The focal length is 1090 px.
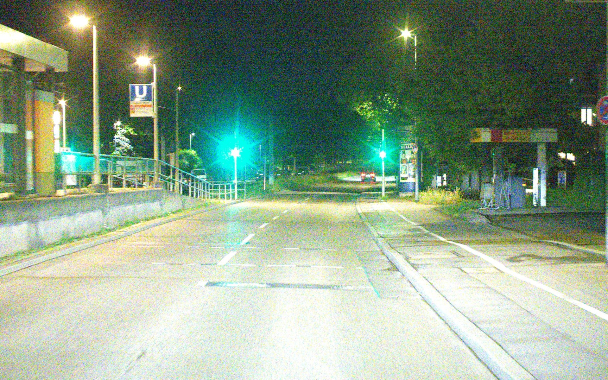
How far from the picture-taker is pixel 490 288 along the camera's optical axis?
13.6 meters

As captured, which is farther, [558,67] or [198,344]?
[558,67]

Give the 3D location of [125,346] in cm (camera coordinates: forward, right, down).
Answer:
(965, -157, 141)

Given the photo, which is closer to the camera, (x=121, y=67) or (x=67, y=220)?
(x=67, y=220)

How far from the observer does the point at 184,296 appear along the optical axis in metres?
13.4

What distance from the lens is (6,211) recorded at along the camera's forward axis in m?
16.8

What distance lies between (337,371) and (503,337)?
1946 mm

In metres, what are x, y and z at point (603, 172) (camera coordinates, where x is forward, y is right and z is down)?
(35.74, 9.92, -0.45)

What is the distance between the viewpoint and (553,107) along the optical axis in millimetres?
34579

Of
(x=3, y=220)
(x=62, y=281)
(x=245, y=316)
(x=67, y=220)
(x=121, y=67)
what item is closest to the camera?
(x=245, y=316)

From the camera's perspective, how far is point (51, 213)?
19.5 meters

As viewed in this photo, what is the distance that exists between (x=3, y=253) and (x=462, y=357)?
970 centimetres

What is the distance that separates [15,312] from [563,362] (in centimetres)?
623

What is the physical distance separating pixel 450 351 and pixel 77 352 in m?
3.26

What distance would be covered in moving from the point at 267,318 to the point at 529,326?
9.10 feet

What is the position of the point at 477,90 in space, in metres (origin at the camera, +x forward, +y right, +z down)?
(33.92, 5.48, -2.98)

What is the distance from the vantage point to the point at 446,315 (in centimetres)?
1190

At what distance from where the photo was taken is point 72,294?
13.5 metres

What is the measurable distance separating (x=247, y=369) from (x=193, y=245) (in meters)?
14.1

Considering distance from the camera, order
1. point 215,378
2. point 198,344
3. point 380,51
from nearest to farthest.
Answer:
point 215,378 < point 198,344 < point 380,51

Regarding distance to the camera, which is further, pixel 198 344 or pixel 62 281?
pixel 62 281

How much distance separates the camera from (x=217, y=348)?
31.3ft

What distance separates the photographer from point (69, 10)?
73086mm
